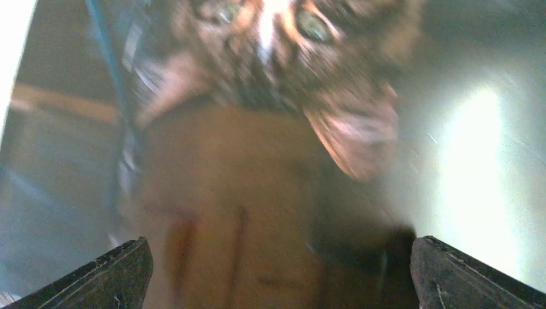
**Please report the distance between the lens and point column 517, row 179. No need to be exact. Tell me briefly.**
Estimated at 4 inches.

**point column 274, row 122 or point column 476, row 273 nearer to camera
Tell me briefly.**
Should be point column 476, row 273.

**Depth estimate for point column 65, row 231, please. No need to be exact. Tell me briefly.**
Estimated at 4 inches.

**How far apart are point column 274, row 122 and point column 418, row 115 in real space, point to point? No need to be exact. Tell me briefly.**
Around 2 inches, point to point.

